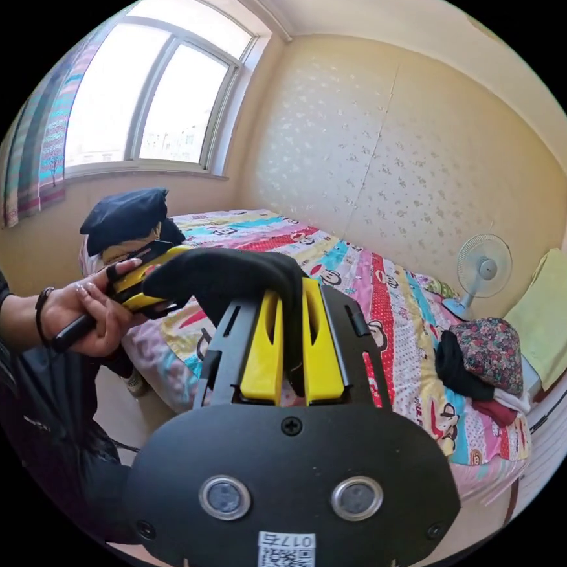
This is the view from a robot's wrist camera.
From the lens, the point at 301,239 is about 1.21 m away.
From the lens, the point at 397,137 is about 1.04 m away.
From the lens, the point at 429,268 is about 1.29 m away.
